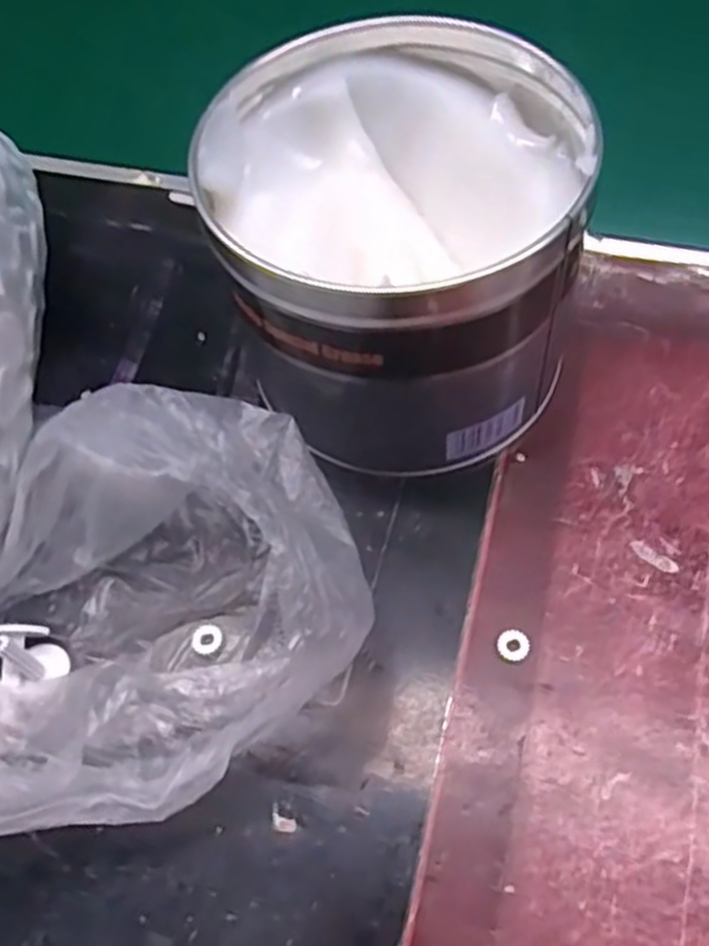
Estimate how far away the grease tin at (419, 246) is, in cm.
28.6
